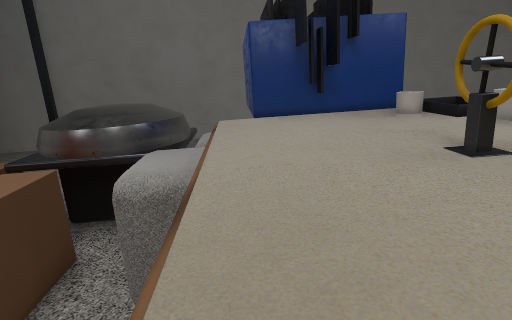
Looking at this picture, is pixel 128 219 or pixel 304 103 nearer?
pixel 128 219

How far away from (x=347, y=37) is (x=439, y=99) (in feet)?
1.611

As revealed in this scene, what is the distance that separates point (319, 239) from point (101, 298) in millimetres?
1512

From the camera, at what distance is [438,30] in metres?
5.393

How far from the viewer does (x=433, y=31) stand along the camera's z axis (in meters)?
5.391

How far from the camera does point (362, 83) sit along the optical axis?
4.674ft

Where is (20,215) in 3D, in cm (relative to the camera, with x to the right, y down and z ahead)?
(-105.8, 24.9, 140.5)

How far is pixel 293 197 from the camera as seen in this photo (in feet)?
1.507

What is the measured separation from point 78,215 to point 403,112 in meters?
2.243

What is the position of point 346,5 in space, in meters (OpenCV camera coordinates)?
(0.391, -0.668, 1.353)

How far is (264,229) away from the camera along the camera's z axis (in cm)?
36.8

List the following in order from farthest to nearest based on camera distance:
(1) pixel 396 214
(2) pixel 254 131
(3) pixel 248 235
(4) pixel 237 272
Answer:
(2) pixel 254 131, (1) pixel 396 214, (3) pixel 248 235, (4) pixel 237 272

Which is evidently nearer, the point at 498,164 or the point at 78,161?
the point at 498,164

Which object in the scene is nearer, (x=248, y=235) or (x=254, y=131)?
(x=248, y=235)

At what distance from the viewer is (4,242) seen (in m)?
1.300

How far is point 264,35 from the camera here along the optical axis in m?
1.346

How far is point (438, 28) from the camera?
5.384 metres

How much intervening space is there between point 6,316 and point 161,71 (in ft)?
14.921

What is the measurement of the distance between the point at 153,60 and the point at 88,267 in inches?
165.34

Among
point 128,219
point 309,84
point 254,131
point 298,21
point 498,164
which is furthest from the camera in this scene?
point 309,84

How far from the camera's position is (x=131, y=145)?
2.048 metres

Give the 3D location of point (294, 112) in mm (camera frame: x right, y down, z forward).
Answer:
(177, -218, 1437)

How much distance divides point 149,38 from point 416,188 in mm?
5454
